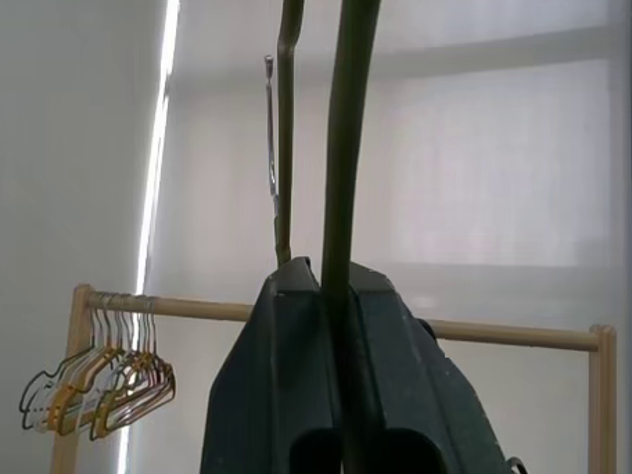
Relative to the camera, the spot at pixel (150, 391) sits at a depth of 825 mm.
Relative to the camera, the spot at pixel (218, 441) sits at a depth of 62 mm.
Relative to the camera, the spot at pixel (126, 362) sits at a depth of 799 mm.
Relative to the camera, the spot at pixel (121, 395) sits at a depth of 739 mm.
